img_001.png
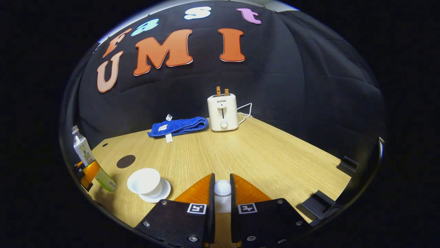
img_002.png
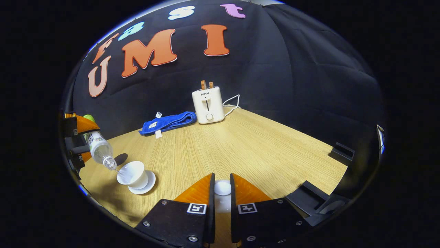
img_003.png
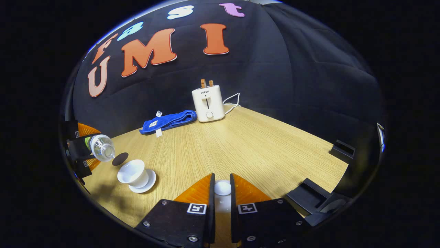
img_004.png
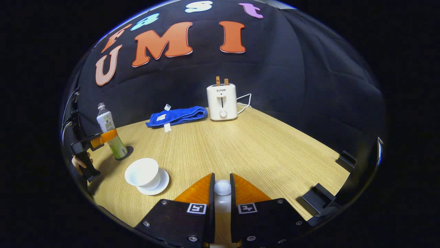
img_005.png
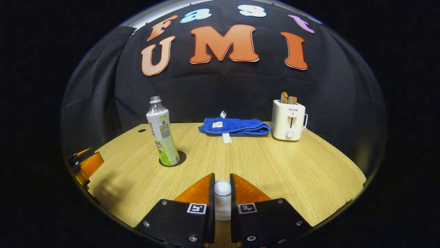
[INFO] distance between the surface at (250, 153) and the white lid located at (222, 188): 26.8 cm
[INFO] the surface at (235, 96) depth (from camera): 64.8 cm
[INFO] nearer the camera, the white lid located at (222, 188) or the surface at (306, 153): The white lid located at (222, 188)
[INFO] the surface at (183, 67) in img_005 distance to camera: 54.6 cm
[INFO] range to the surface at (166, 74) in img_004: 55.8 cm
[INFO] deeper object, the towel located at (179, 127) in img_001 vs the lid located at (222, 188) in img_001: The towel
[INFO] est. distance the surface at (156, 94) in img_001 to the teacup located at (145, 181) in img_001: 63.1 cm
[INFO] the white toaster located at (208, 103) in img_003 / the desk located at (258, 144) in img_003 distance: 31.0 cm
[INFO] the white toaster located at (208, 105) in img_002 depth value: 48.7 cm
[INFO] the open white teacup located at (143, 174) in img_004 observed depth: 15.8 cm
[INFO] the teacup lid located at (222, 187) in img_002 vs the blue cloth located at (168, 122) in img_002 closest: The teacup lid
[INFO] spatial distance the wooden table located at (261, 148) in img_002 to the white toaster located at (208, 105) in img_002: 32.1 cm
